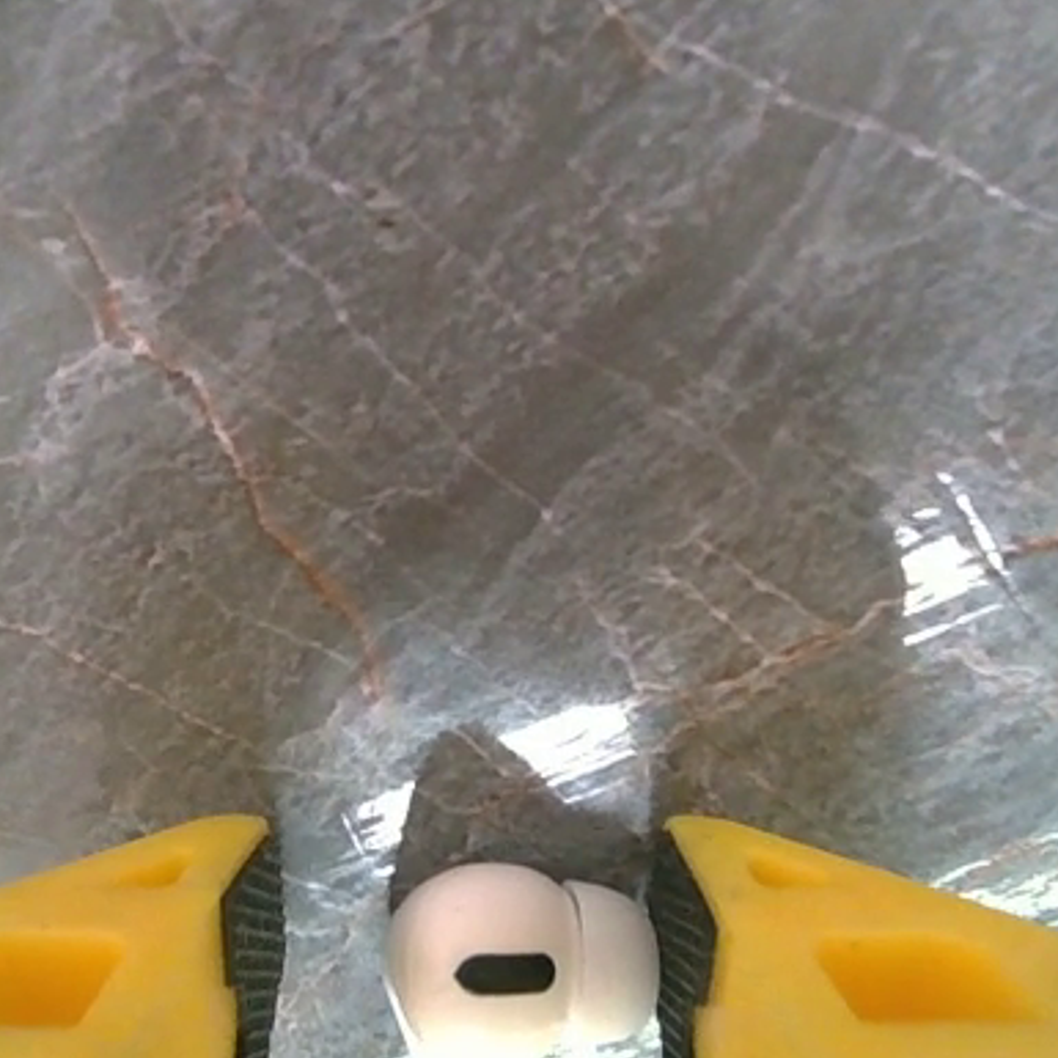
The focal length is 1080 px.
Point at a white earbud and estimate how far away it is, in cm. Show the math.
Position in the image: (520, 965)
Opposite edges: (402, 1030), (650, 924)
Apparent span = sqrt((650 - 402)**2 + (1030 - 924)**2) = 270 px
Physical span ~ 2.2 cm
Distance from the camera = focal length * physical span / apparent span = 1080 * 2.2 / 270 = 8.8 cm
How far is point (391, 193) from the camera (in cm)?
7.1
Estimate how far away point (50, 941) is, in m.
0.07
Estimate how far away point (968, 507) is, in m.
0.08
